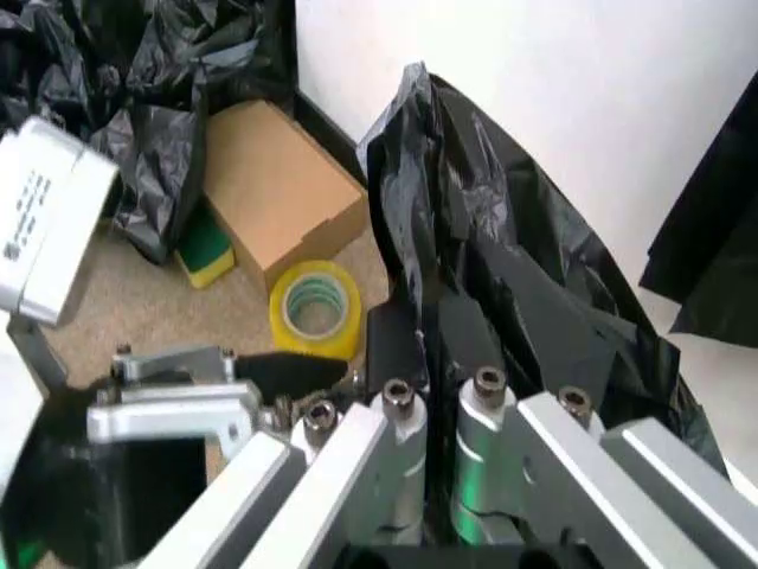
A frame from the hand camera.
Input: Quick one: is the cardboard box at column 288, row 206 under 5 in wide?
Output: No.
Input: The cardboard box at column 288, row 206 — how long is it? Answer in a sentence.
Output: That's around 10.8 in.
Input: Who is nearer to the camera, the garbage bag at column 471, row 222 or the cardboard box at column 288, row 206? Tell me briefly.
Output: Closer: the garbage bag
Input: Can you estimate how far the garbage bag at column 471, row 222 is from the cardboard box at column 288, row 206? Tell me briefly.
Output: 17.9 in
